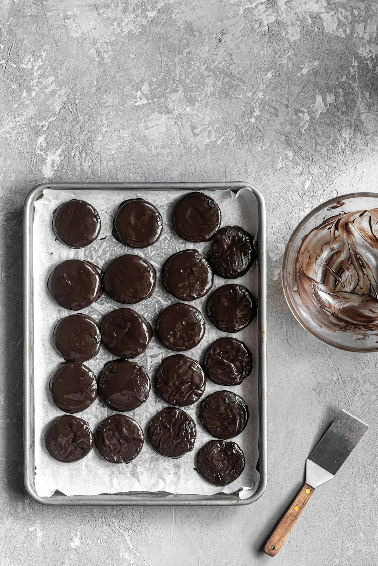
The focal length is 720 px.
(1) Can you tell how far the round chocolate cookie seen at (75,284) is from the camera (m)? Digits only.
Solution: 0.734
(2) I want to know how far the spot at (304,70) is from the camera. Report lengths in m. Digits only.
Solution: 0.772
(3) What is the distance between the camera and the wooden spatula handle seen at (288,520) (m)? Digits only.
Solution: 0.762
